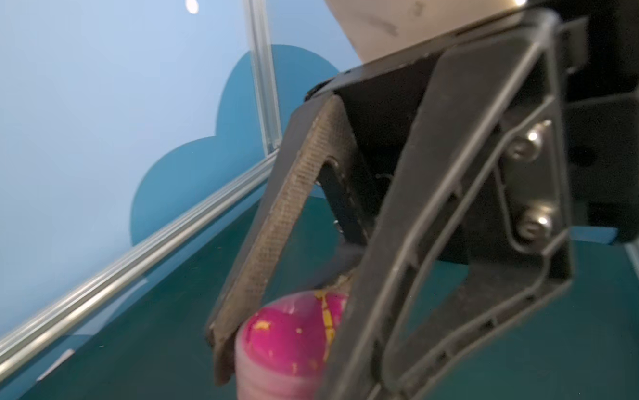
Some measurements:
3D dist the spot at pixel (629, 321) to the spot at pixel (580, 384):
14.2 centimetres
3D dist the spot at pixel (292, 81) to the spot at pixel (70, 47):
40.8 centimetres
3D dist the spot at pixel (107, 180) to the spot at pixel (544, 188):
53.5 centimetres
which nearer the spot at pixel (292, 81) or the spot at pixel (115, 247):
the spot at pixel (115, 247)
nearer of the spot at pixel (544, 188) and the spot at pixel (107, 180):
the spot at pixel (544, 188)
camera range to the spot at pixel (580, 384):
37.6 centimetres
